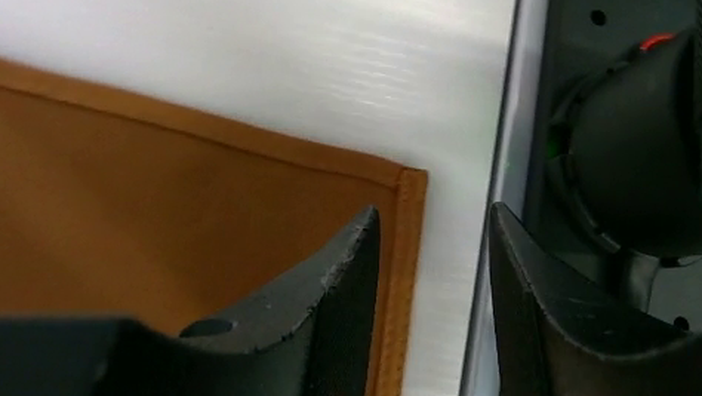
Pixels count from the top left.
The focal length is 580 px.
Projected onto the approach axis, the distance from the fingertips to the cloth at pixel (105, 200) comes to 0.9 centimeters.
The left/right gap between the gripper fingers and the cloth at pixel (105, 200) measures 8.9 centimeters left.
